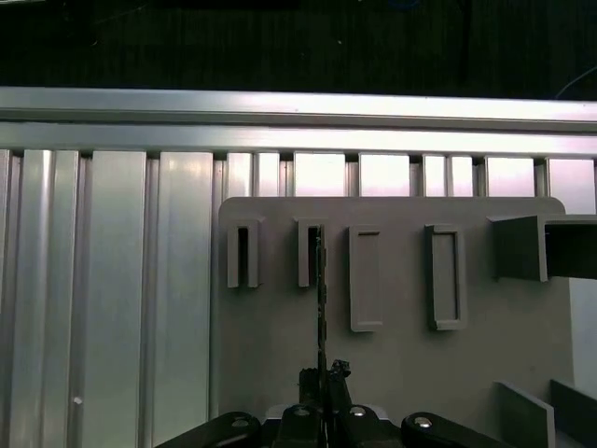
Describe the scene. A grey board with several raised slots and holders rests on a ribbed metal surface. A dark gripper reaches in from the bottom edge, with a thin dark strip extending up from it toward one of the slots. The area beyond the metal rail at the top is dark.
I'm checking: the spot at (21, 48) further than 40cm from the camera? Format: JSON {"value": true}
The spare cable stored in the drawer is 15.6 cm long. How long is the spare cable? The spare cable is 15.6 cm long.
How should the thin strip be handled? Grip it gently and avoid bending it.
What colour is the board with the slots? Grey
